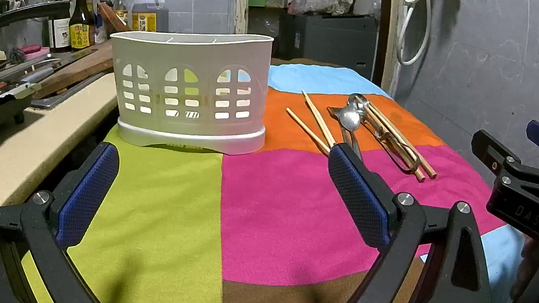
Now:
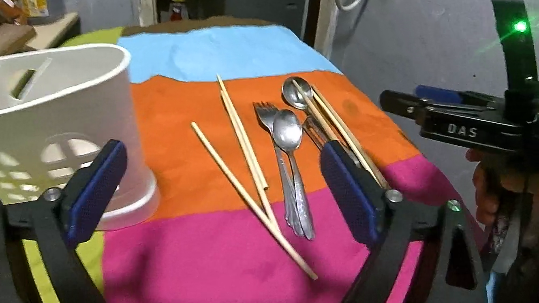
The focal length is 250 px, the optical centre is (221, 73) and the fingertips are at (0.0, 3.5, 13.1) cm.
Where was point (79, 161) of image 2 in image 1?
[237, 85]
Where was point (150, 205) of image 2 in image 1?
[259, 141]
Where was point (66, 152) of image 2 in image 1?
[232, 78]
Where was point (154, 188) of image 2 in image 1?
[263, 130]
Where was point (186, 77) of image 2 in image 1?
[280, 88]
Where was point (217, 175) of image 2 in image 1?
[303, 135]
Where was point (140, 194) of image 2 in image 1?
[256, 129]
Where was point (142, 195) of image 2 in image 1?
[257, 130]
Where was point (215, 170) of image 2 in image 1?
[302, 132]
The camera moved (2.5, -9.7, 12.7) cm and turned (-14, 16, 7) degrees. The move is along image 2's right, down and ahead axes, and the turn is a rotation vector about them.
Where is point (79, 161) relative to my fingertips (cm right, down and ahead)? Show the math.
Same point in image 1: (237, 85)
Lens distortion: too large to triangulate
Depth ≈ 12.0 cm
Right of the camera ≈ -8.2 cm
Down from the camera ≈ 5.1 cm
From the fingertips = (right, down, depth) − fingertips = (-8.2, 5.1, 12.0) − (0.0, 3.5, 13.1) = (-8.2, 1.6, -1.1) cm
Would the fingertips close on that exact spot? no
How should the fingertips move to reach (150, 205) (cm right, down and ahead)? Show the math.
Same point in image 1: (259, 141)
Lens distortion: too large to triangulate
Depth ≈ 17.1 cm
Right of the camera ≈ -5.6 cm
Down from the camera ≈ 10.4 cm
From the fingertips = (right, down, depth) − fingertips = (-5.6, 10.4, 17.1) − (0.0, 3.5, 13.1) = (-5.6, 6.9, 4.0) cm
Would the fingertips close on that exact spot? no
